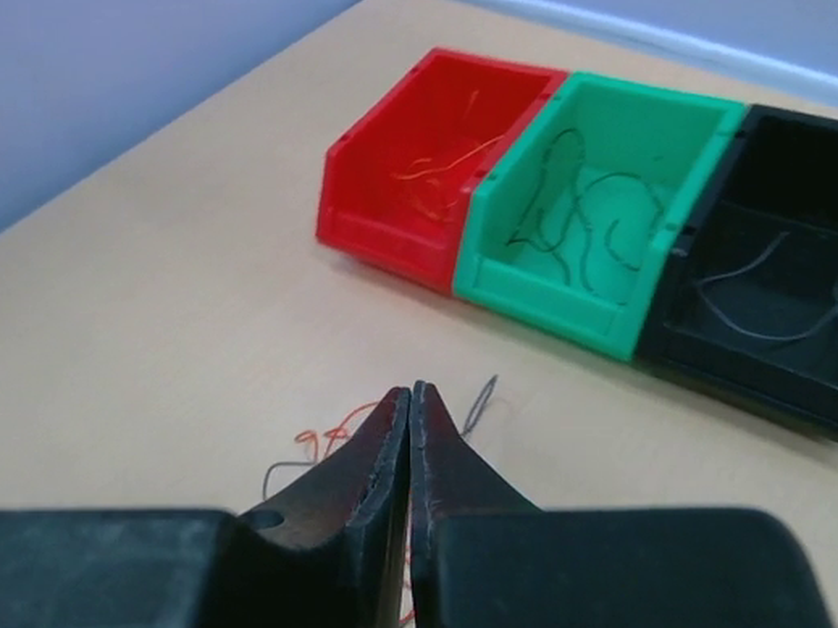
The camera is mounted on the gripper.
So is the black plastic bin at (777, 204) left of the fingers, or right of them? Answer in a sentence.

From the hand's current position, the black plastic bin at (777, 204) is to the right.

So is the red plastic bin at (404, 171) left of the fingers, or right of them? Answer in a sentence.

From the hand's current position, the red plastic bin at (404, 171) is to the left.

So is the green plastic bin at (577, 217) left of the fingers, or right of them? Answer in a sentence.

From the hand's current position, the green plastic bin at (577, 217) is to the right.

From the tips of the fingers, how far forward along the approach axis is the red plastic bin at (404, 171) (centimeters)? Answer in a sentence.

Measured along the approach axis, the fingertips are short of the red plastic bin at (404, 171) by 33.4 centimeters.

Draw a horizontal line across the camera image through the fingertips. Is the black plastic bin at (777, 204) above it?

Yes.

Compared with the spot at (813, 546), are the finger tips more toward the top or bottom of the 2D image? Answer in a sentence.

The finger tips are nearer the top of the 2D image than the spot at (813, 546).

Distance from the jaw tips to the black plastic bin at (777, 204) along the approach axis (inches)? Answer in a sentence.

The approach-axis offset between the TCP and the black plastic bin at (777, 204) is 9.7 inches.

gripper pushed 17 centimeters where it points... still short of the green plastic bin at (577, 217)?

Yes.

